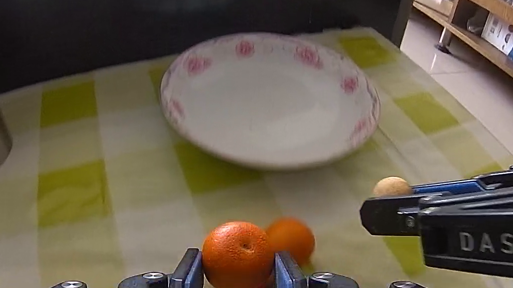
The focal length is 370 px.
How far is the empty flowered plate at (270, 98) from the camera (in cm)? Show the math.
True size ≈ 17.8 cm
Opposite edges: (160, 89), (379, 114)
Apparent size = √((379 - 160)² + (114 - 89)²) = 220 px
Distance = focal length × true size / apparent size = 370 × 17.8 / 220 = 29.9 cm
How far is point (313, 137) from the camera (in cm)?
30.0
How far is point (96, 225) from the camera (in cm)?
23.5
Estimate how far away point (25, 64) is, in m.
0.320
